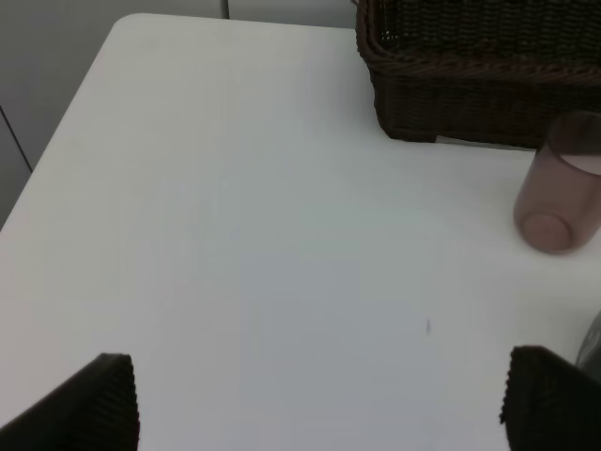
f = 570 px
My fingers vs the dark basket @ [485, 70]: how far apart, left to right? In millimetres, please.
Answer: 139 mm right, roughly.
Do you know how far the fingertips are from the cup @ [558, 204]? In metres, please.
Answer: My estimate: 0.347 m.
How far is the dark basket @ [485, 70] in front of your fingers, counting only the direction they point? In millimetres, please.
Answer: Around 356 mm to go.
